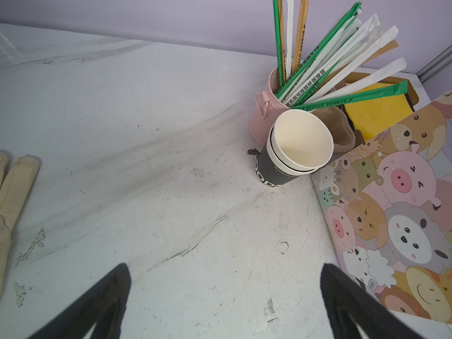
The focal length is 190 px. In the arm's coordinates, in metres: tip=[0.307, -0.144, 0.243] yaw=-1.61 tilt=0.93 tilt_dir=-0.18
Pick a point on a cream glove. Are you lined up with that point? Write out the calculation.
Cream glove: pixel (2, 207)
Going straight down, the gripper lands at: (198, 270)
Error right in the image ≈ -0.282 m
Error up in the image ≈ 0.079 m
Image right, in the arm's axes = (cos(yaw), sin(yaw)) = (cos(-1.61), sin(-1.61)) = (-0.039, -0.999)
Image up, in the arm's axes = (-sin(yaw), cos(yaw)) = (0.999, -0.039)
Move = error right · image right + error up · image up = -0.282 · (-0.039, -0.999) + 0.079 · (0.999, -0.039) = (0.090, 0.279) m
Target = tip + move = (0.307, -0.144) + (0.090, 0.279) = (0.397, 0.135) m
Distance to move = √(0.090² + 0.279²) = 0.293 m
Lined up (within 0.02 m)? 0.293 ≥ 0.02, so no
